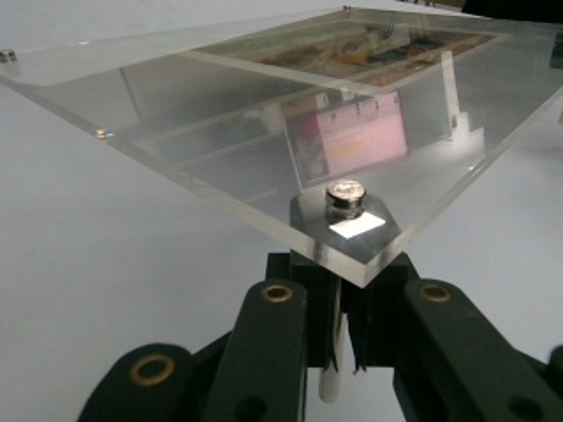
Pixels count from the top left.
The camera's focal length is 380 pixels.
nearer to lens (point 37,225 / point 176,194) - Point 37,225
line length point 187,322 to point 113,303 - 3 centimetres
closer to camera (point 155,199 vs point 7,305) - Point 7,305
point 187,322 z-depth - 14 centimetres
